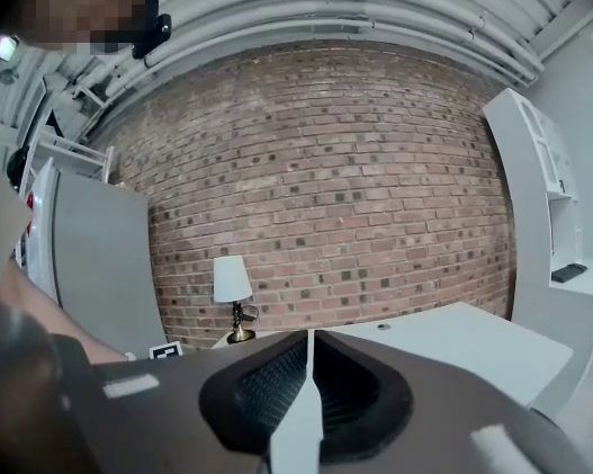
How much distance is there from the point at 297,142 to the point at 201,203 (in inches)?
21.85

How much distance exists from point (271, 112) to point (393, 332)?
1.18 metres

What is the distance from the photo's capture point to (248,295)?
2.137 feet

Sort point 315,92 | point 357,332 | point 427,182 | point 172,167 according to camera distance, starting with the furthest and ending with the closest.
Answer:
1. point 172,167
2. point 315,92
3. point 427,182
4. point 357,332

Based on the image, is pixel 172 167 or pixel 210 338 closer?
pixel 210 338

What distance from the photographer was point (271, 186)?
2.523 feet

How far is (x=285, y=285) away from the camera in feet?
2.44

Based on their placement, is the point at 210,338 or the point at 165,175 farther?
the point at 165,175

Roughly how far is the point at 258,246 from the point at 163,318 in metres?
0.75

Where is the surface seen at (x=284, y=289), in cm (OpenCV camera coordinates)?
(-5.8, 23.8, 74.5)

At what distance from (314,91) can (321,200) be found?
0.63m

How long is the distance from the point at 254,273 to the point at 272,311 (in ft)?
0.64

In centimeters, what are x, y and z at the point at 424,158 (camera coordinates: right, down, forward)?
(64.5, -41.5, 69.3)

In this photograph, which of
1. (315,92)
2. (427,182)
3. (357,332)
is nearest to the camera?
(357,332)

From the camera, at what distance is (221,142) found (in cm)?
80.9

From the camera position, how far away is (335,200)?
0.74 meters

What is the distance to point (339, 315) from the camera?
711 millimetres

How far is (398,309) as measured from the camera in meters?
0.68

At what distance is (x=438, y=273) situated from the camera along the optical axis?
26.20 inches

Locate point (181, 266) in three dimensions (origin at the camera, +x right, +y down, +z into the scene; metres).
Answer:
(-0.605, 0.147, 0.807)

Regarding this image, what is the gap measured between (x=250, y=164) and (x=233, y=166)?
0.291 ft

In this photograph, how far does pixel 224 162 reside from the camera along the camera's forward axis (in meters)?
0.80

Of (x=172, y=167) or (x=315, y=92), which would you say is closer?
(x=315, y=92)
